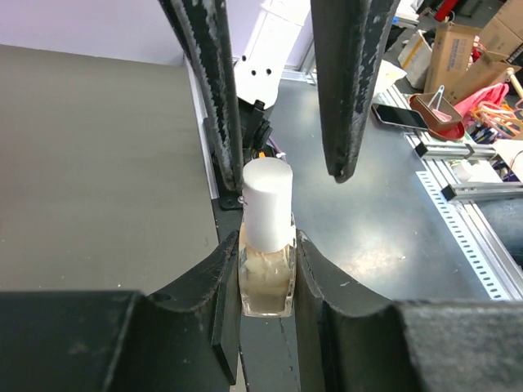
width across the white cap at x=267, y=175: 1.4 cm
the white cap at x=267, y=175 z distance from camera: 9.3 cm
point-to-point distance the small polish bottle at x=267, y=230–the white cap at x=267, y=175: 1.9 cm
